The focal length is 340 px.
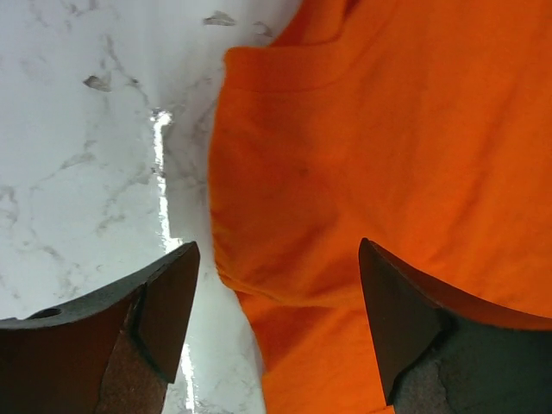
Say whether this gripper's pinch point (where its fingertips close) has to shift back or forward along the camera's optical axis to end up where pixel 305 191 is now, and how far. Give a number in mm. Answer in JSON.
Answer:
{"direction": "forward", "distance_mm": 26}

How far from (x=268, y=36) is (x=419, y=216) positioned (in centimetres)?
12.3

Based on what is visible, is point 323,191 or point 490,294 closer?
point 323,191

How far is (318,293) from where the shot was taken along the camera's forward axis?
0.188 meters

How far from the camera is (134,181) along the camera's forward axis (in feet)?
0.552

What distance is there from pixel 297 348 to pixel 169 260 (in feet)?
0.398

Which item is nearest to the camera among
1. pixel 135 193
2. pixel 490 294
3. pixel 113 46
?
pixel 113 46

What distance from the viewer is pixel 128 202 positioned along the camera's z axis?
0.171 meters

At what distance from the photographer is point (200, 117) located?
0.538 feet

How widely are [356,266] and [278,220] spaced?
5.3cm

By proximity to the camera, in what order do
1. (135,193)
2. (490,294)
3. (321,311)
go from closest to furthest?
(135,193) < (321,311) < (490,294)

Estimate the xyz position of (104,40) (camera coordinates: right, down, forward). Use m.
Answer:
(-0.078, -0.075, 0.148)

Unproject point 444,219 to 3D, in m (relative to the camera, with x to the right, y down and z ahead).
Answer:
(0.093, 0.006, 0.192)

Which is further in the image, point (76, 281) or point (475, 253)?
point (475, 253)

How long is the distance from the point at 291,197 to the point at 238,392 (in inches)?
5.41

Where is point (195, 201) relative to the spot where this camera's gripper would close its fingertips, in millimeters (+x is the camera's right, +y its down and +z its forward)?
(-43, -22, 27)

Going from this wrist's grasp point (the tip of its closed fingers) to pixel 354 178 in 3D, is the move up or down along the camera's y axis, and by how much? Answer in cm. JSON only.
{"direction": "up", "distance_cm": 3.4}

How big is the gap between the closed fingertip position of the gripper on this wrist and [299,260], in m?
0.036

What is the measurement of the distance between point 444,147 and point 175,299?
0.509ft

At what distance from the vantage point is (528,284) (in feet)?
0.735

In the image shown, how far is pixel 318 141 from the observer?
0.168 meters

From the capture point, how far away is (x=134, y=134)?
162mm

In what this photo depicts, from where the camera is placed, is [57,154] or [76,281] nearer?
[57,154]

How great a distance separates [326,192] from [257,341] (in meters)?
0.103

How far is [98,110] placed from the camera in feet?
0.512

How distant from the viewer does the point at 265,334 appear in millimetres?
201

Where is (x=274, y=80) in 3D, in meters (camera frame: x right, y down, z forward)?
(-0.003, -0.059, 0.156)
